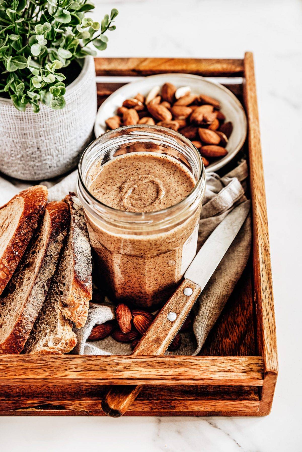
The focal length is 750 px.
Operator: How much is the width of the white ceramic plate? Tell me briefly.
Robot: Best guess: 11.7 centimeters.
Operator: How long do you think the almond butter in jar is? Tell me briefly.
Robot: 12.5 centimeters.
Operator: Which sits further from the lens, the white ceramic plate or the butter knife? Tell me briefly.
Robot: Looks like the white ceramic plate.
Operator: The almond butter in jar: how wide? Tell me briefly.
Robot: 7.9 centimeters or so.
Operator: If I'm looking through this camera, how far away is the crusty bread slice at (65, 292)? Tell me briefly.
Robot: The crusty bread slice at (65, 292) sits about 50.8 centimeters away.
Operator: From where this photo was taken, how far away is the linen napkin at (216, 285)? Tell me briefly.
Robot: Approximately 53.8 centimeters.
